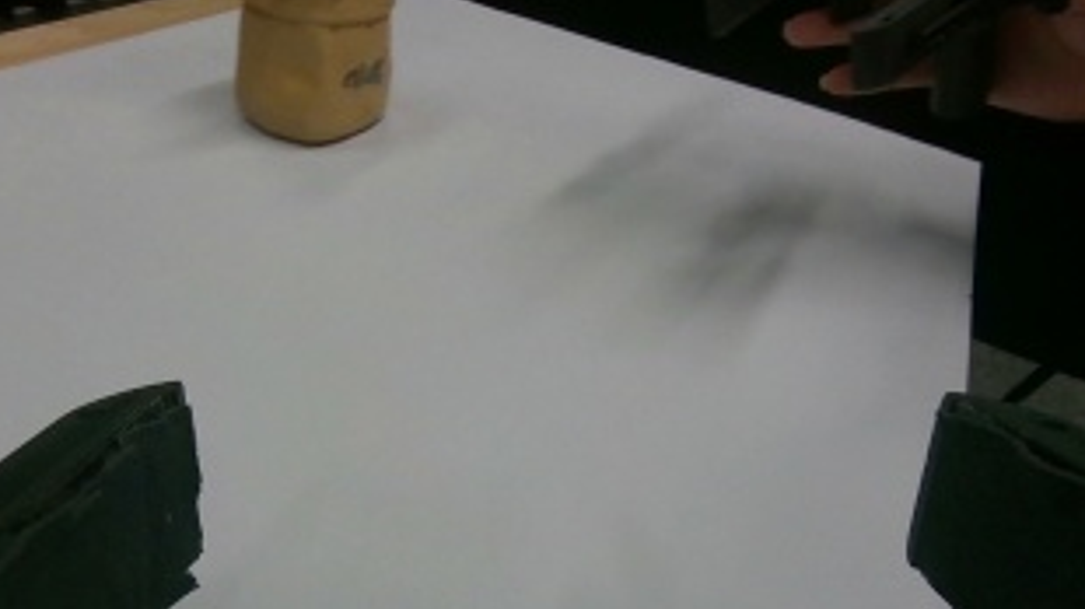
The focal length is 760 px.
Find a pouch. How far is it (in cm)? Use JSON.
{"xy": [313, 68], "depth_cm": 36.9}
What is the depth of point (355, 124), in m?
0.400
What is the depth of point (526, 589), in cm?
21.2
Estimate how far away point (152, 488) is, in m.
0.079
